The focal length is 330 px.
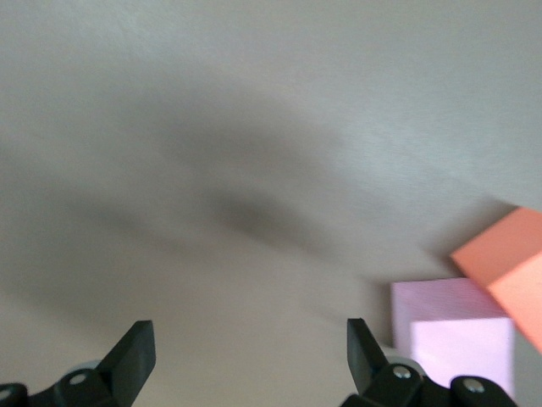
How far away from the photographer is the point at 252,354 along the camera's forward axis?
0.975ft

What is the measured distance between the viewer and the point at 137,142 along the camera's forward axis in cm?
27.4

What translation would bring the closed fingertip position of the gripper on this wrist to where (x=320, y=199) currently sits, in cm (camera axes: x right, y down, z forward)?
(4.9, -6.4, 9.9)

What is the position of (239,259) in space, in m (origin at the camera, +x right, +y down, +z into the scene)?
(-0.029, 0.046, 0.282)

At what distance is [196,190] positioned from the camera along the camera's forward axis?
0.904 feet

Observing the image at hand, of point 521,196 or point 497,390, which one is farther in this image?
point 521,196

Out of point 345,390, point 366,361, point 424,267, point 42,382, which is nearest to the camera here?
point 366,361

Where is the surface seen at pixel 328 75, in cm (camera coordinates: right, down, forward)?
(4.1, -9.7, 24.5)

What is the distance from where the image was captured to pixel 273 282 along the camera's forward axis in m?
0.282

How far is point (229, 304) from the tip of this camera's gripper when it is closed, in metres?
0.133

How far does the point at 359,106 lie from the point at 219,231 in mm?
150

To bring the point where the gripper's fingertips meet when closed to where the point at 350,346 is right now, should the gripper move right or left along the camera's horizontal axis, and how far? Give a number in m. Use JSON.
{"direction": "right", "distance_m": 0.045}

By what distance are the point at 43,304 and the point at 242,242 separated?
0.697 feet

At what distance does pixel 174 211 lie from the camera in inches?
11.08

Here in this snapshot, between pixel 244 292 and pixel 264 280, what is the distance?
0.022 meters

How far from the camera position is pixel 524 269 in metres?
0.194

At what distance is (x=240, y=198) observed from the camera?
27.2 centimetres

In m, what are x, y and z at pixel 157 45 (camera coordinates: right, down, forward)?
(-0.091, -0.126, 0.257)

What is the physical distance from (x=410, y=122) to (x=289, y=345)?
21.2 cm

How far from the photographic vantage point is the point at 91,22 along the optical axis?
0.855 feet

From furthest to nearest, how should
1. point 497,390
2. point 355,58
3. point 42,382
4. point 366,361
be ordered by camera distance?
point 42,382
point 355,58
point 366,361
point 497,390

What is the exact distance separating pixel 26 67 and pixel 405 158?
320 mm

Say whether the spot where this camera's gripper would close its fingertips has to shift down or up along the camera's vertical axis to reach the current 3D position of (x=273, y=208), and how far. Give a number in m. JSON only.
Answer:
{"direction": "up", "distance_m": 0.057}

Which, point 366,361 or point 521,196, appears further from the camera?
point 521,196

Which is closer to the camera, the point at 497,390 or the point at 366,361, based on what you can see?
the point at 497,390

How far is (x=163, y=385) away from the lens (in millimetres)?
316

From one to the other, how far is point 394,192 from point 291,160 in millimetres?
83
